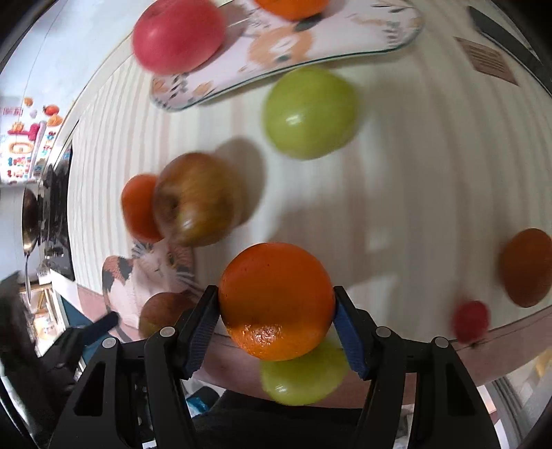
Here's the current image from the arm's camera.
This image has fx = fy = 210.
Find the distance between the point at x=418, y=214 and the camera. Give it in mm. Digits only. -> 117
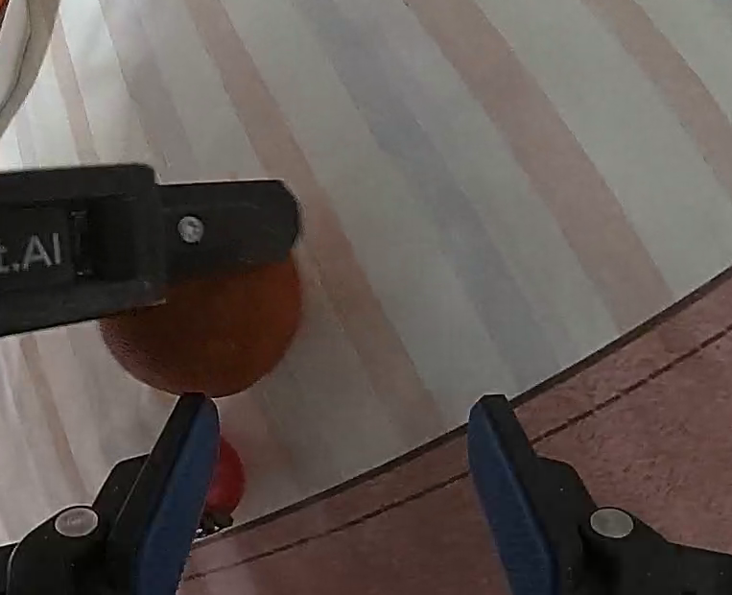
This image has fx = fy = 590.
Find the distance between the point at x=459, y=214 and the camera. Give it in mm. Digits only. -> 149
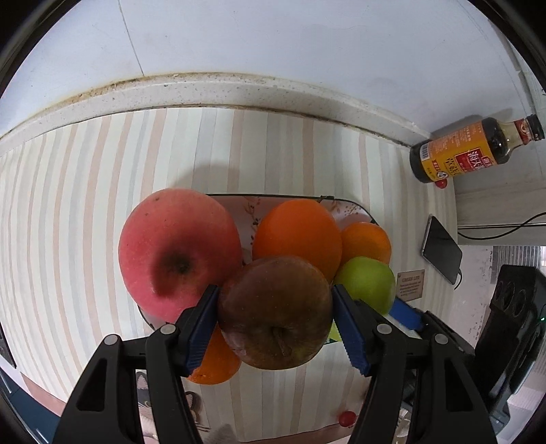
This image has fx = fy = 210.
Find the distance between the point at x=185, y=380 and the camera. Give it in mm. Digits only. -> 191
